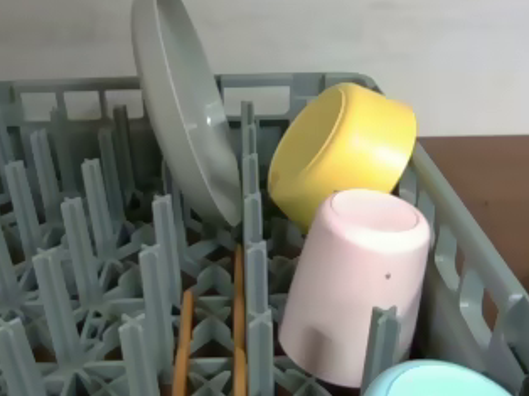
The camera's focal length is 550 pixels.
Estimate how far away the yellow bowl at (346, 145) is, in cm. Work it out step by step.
True size ~ 10.0 cm
Opposite edges: (292, 218), (386, 99)
Size in pixels = sqrt((386 - 292)**2 + (218 - 99)**2) = 152 px
Depth = focal length * true size / size in pixels = 550 * 10.0 / 152 = 36.2 cm
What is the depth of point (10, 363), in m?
0.230
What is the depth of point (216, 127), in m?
0.490
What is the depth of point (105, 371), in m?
0.307
